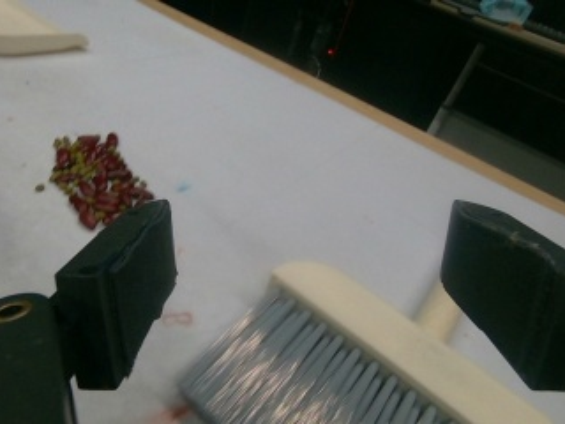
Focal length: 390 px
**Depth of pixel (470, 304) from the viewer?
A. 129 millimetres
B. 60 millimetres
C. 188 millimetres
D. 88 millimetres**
D

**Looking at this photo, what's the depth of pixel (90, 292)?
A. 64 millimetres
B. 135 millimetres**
A

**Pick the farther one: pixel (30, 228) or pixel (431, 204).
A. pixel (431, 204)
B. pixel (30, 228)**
A

